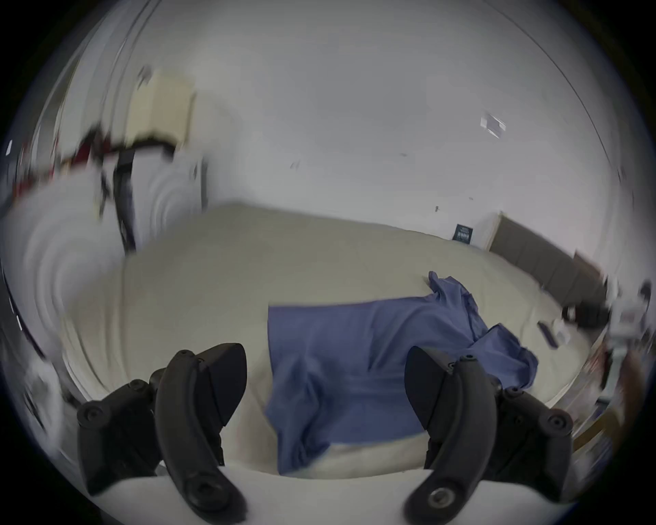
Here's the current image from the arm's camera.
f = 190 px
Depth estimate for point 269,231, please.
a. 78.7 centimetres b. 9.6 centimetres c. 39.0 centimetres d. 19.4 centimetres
a
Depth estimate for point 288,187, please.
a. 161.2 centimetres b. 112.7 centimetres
b
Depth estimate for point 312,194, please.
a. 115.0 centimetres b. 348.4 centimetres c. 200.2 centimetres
a
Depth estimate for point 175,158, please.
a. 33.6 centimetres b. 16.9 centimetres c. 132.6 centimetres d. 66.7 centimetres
d
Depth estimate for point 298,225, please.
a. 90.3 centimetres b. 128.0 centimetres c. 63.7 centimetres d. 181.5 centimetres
a
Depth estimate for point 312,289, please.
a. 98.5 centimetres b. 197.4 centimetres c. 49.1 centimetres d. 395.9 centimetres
c
